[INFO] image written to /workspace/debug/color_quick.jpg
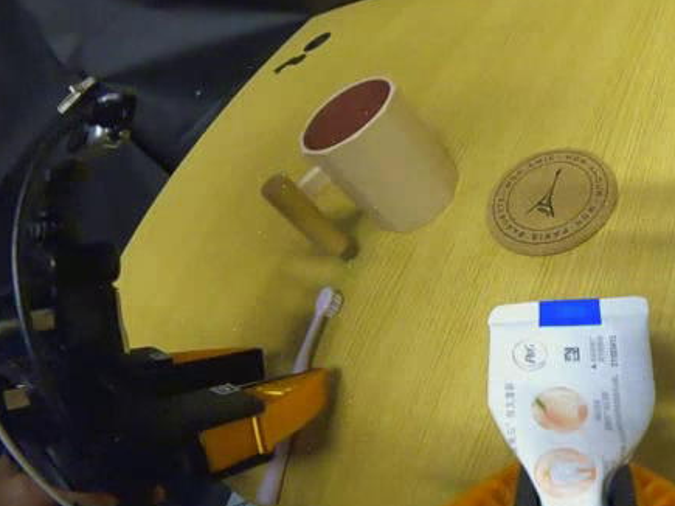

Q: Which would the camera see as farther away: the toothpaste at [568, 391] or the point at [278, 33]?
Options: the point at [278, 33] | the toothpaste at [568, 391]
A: the point at [278, 33]
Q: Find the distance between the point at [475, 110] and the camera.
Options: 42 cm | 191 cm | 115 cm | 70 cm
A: 42 cm
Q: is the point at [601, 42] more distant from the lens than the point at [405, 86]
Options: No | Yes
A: No
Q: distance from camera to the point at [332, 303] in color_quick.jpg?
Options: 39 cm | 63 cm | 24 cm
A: 39 cm
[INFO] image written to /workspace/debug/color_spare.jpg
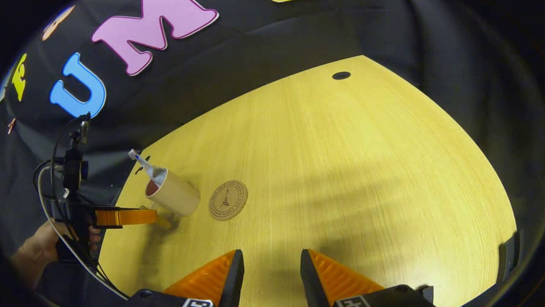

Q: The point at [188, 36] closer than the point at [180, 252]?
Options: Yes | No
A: No
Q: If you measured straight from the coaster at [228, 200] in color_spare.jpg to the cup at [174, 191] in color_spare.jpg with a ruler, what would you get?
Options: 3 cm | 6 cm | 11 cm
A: 11 cm
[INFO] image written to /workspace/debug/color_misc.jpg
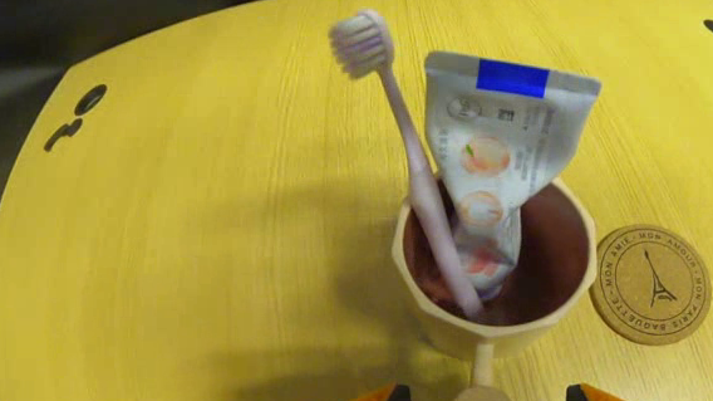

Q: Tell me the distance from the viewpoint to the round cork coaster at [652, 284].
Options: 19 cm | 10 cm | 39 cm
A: 19 cm
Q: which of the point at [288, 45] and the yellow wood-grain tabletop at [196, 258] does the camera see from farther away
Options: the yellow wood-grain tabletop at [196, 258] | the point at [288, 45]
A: the point at [288, 45]
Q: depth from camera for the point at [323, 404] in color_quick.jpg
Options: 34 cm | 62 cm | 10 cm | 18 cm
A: 34 cm
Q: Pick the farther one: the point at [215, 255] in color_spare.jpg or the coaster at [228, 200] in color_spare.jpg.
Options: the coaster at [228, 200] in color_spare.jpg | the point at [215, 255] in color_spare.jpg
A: the coaster at [228, 200] in color_spare.jpg
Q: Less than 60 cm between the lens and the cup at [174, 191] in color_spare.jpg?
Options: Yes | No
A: Yes
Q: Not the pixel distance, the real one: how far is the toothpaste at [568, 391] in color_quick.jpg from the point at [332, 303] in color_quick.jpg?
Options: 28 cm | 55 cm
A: 28 cm
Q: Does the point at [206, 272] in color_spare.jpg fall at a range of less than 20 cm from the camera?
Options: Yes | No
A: Yes
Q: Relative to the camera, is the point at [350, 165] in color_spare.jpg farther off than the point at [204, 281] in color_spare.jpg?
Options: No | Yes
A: Yes
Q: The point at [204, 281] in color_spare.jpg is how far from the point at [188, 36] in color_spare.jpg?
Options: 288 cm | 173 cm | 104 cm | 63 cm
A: 63 cm
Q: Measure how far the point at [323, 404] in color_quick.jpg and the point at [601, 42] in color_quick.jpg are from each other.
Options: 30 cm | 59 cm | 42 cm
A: 42 cm
